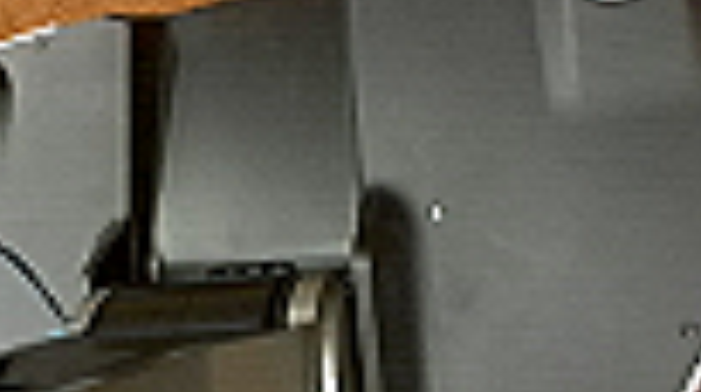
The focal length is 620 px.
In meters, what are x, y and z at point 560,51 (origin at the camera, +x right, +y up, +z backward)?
(0.133, 0.092, -0.412)

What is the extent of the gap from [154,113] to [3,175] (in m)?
0.15

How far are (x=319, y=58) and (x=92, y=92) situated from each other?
0.20m

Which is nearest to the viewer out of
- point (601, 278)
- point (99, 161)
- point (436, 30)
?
point (601, 278)

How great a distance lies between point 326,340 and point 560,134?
19.7 centimetres

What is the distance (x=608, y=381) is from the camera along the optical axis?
37.6 centimetres

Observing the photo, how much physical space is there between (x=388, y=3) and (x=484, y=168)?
5.43 inches

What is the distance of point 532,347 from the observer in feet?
1.27

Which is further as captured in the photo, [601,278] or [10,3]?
[10,3]

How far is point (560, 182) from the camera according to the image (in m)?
0.40

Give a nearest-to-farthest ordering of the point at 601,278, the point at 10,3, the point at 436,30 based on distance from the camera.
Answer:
the point at 601,278 < the point at 436,30 < the point at 10,3

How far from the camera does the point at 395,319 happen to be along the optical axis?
15.76 inches

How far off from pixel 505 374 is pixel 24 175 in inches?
16.48

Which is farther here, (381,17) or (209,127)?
(209,127)

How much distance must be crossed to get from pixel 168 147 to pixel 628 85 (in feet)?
1.14

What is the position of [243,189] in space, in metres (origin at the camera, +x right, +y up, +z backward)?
(-0.085, 0.005, -0.491)

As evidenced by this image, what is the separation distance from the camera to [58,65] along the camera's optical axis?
0.53m

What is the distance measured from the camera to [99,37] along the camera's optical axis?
521mm

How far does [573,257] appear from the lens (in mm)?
391

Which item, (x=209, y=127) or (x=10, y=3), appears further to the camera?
(x=10, y=3)

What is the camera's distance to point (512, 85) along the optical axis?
41.7 cm

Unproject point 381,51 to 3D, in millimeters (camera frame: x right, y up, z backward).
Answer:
(21, 101, -445)

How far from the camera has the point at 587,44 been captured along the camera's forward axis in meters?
0.41
